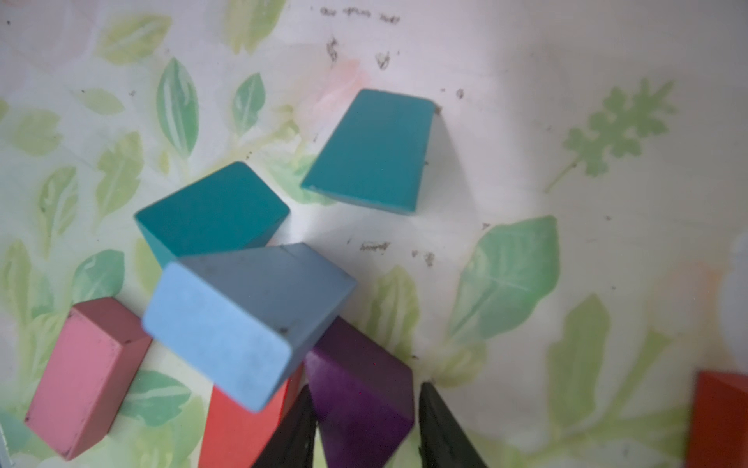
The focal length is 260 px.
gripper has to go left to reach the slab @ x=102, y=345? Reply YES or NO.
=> YES
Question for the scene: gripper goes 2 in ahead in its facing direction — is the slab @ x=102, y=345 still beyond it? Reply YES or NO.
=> NO
